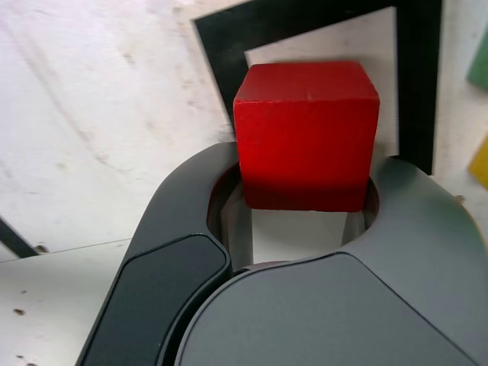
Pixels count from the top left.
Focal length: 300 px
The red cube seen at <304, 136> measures 4.0cm across.
